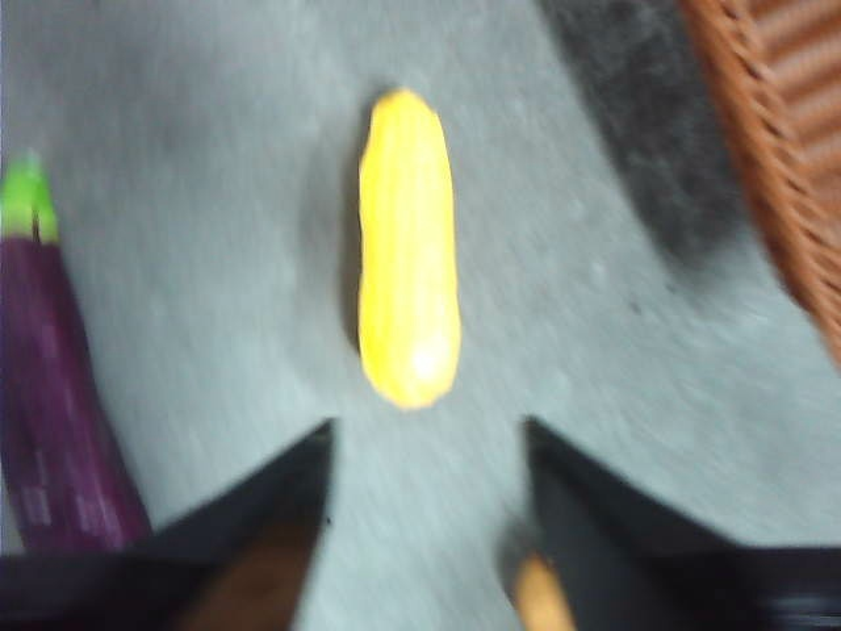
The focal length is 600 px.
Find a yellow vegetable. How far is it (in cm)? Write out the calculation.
Pixel: (409, 251)
Endpoints: (409, 90), (409, 408)
Span in pixels = 408 - 90 = 318 px
True span: about 14.1 cm
Depth = focal length * true span / span in pixels = 600 * 14.1 / 318 = 26.6 cm
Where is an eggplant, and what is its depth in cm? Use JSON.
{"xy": [59, 409], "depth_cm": 21.7}
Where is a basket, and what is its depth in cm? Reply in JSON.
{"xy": [782, 146], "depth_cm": 25.5}
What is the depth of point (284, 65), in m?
0.281
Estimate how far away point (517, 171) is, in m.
0.310
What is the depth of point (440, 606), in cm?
27.4
